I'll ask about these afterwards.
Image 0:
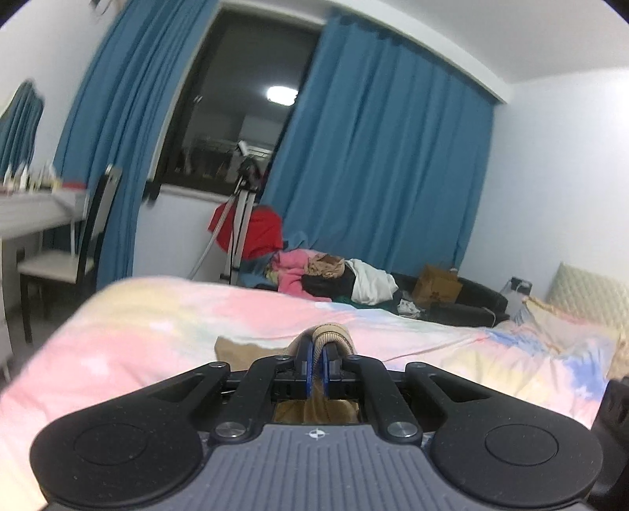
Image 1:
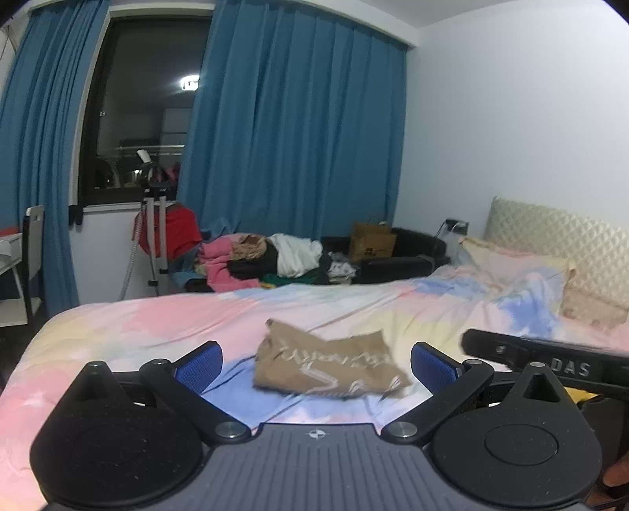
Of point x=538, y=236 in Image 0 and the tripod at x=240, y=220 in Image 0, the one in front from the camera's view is the tripod at x=240, y=220 in Image 0.
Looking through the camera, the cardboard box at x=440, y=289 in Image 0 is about 1.89 metres away.
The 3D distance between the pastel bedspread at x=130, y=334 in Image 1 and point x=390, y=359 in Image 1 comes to 0.60 metres.
